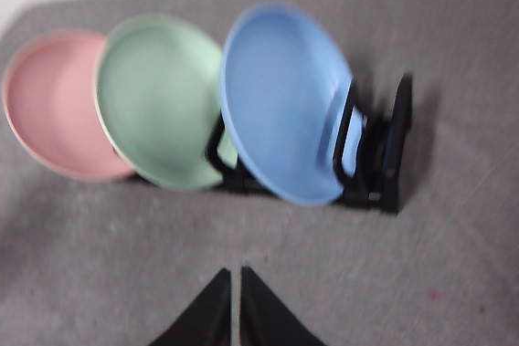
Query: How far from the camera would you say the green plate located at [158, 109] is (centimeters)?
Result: 46.7
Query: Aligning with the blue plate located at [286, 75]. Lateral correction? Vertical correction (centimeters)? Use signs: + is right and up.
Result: 5.3, 2.3
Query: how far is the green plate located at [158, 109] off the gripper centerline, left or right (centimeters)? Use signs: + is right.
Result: -8.6
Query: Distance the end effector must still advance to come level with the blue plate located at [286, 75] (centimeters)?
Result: 32.9
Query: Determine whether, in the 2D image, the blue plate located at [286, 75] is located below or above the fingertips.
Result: above
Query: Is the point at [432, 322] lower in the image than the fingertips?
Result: yes
